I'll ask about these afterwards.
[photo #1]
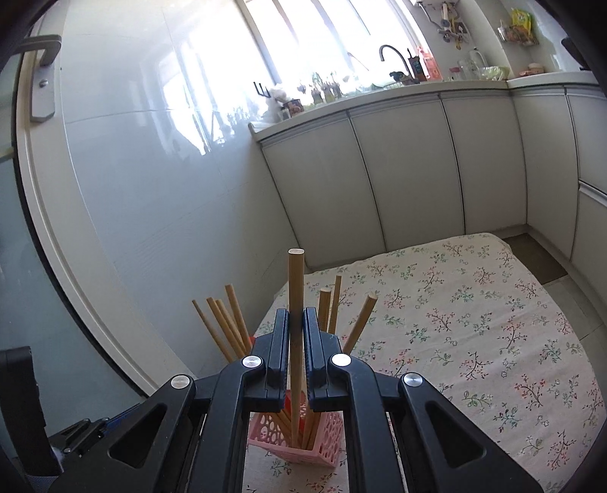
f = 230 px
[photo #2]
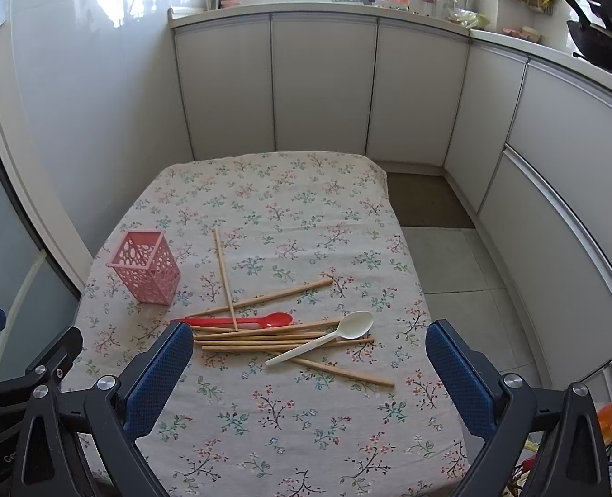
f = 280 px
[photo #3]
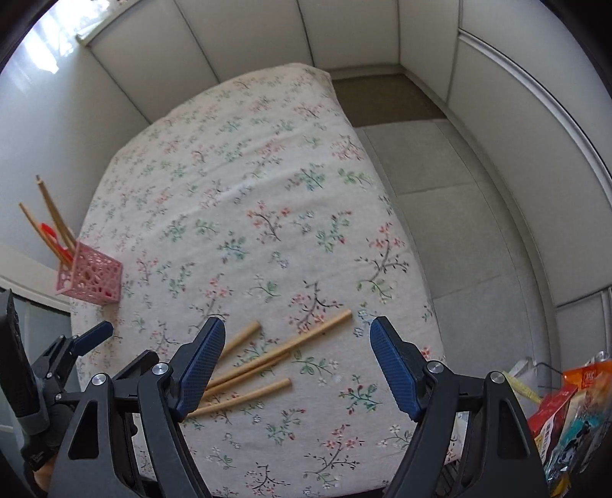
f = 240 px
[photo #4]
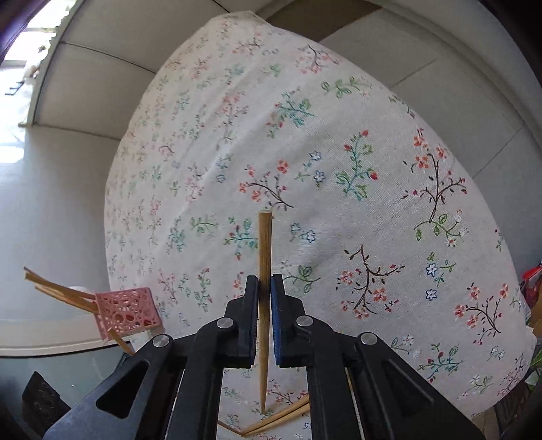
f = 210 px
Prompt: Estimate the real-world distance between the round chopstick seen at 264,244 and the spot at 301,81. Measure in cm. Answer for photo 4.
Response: 16.3 centimeters

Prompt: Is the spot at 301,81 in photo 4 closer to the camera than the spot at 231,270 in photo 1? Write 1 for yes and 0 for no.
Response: 1

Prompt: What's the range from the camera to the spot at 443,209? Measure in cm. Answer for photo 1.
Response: 85.4 centimeters

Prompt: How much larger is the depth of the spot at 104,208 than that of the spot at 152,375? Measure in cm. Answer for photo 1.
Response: 8.2 centimeters

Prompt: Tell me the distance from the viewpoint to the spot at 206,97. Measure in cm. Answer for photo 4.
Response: 24.4 centimeters

